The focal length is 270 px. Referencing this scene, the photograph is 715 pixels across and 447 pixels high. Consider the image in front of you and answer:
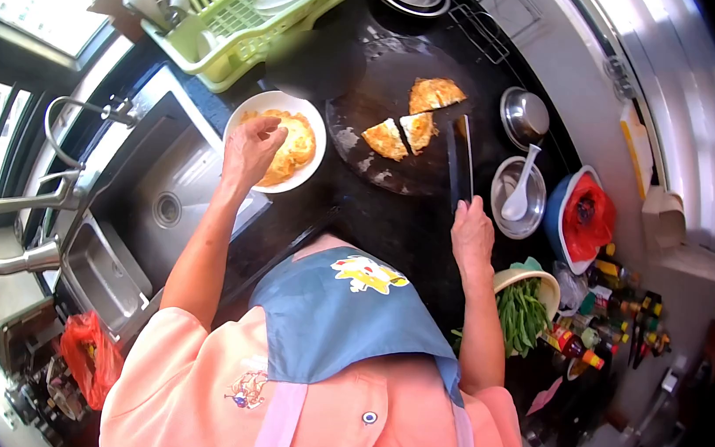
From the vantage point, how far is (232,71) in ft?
1.416

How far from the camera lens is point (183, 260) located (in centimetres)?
31.3

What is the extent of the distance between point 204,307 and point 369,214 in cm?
36.7

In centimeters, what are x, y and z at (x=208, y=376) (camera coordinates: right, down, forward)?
(-12.2, 13.1, 17.4)

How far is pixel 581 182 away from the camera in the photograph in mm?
512

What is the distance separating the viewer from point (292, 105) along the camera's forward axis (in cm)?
48.9

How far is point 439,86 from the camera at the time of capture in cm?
48.8

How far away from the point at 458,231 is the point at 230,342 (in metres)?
0.379

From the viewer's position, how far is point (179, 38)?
0.333 metres

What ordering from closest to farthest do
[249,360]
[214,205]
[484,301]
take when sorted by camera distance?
[249,360], [214,205], [484,301]

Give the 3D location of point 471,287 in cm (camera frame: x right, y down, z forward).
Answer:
(18.6, 10.4, 40.2)

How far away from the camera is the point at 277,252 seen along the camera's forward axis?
0.539 metres

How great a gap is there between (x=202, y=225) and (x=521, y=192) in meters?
0.670

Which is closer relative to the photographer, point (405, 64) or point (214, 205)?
point (214, 205)

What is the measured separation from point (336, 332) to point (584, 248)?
2.587 feet

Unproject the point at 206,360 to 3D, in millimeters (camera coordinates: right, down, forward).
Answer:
(-132, 126, 191)

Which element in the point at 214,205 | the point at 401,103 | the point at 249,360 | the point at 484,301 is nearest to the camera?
the point at 249,360

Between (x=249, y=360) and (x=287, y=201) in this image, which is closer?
(x=249, y=360)

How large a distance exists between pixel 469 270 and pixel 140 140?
80.4 cm

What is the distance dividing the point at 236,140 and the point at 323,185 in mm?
235

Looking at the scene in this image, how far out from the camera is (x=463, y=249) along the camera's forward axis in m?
0.416

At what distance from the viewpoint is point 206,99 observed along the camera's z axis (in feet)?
1.541

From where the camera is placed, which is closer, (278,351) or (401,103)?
(278,351)
